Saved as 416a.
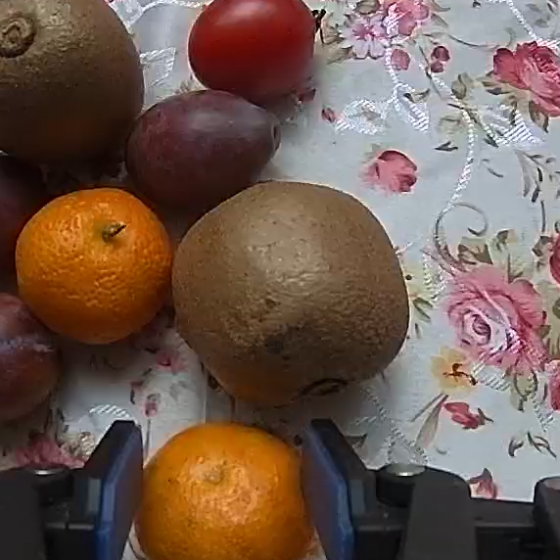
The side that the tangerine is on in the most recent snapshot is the left.
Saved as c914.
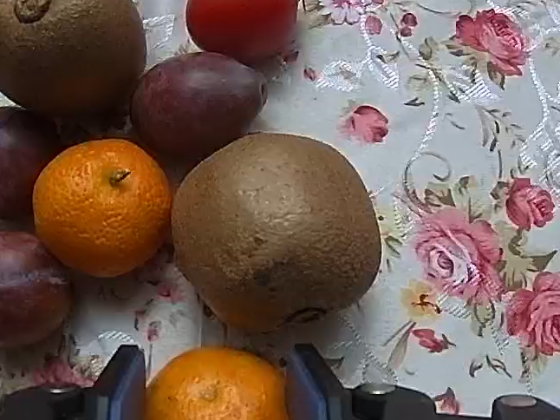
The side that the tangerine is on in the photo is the left.
